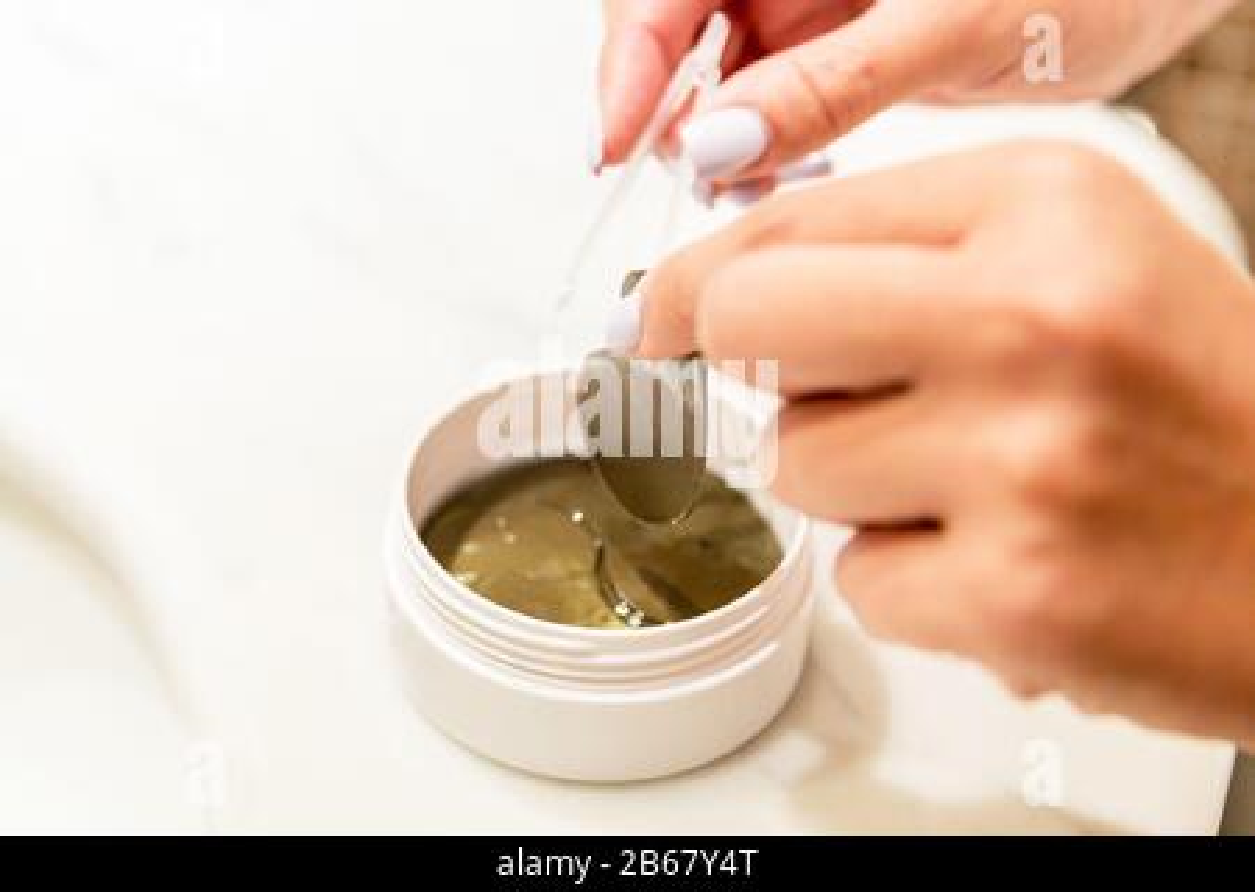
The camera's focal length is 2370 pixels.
How wide is the white plastic jar, so I know how far to open the claw in cm? Just the number.

7.0

Looking at this photo, what's the depth of the white plastic jar in cm? Just the number.

40.0

